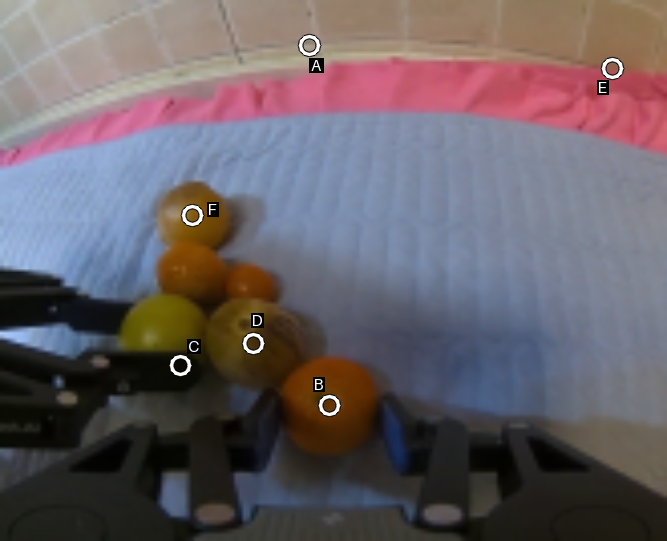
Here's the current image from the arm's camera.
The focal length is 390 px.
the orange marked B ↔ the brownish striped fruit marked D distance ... 4.7 centimetres.
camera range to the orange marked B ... 12.8 centimetres.
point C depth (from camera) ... 15.1 centimetres.
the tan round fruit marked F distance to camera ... 21.0 centimetres.
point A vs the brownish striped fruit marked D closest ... The brownish striped fruit marked D.
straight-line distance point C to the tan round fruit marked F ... 9.3 centimetres.
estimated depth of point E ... 23.4 centimetres.
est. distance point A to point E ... 26.1 centimetres.
